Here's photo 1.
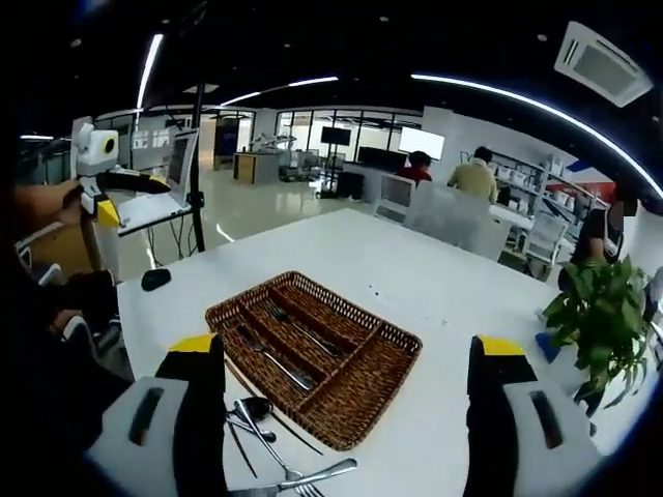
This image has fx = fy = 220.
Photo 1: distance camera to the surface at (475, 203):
100.1 centimeters
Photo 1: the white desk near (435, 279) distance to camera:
67.1 centimeters
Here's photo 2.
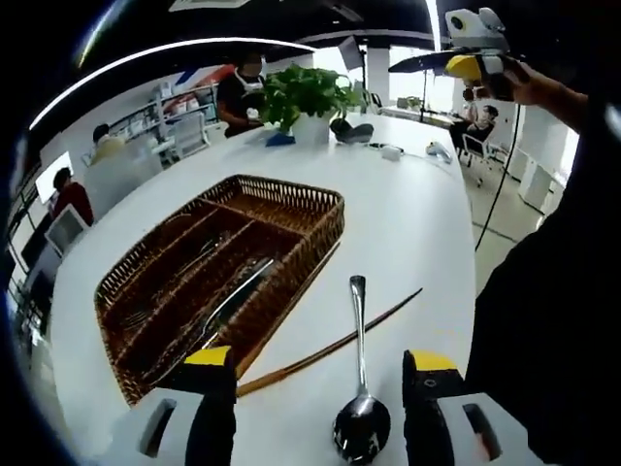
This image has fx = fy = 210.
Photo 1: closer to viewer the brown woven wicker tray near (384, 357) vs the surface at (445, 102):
The brown woven wicker tray near (384, 357)
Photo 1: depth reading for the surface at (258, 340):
37.3 centimeters
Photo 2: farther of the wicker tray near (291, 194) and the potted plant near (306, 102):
The potted plant
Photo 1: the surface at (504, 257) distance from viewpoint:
245.5 centimeters
